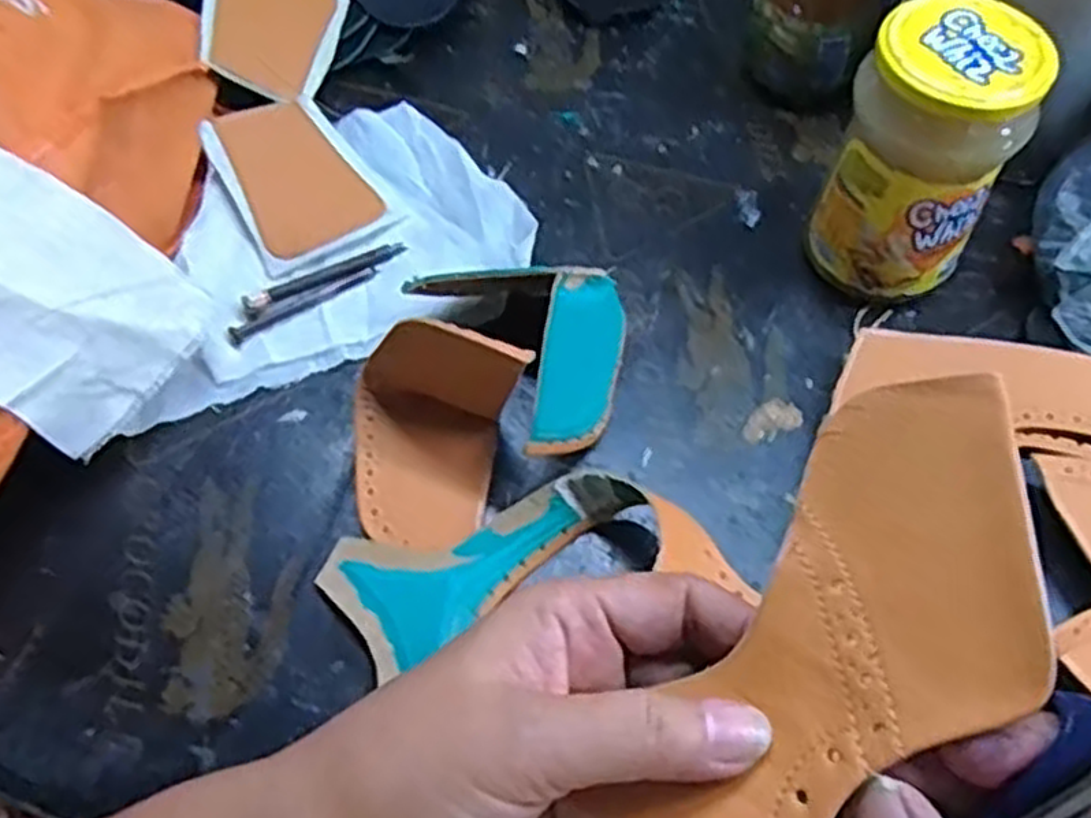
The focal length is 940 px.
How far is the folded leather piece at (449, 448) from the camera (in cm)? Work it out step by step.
Edges: (458, 327), (391, 545)
Actual size ≈ 10.1 cm
Size in the image = √((458 − 391)² + (545 − 327)²) = 228 px
Distance from the camera = focal length × actual size ÷ size in the image = 940 × 10.1 ÷ 228 = 41.6 cm
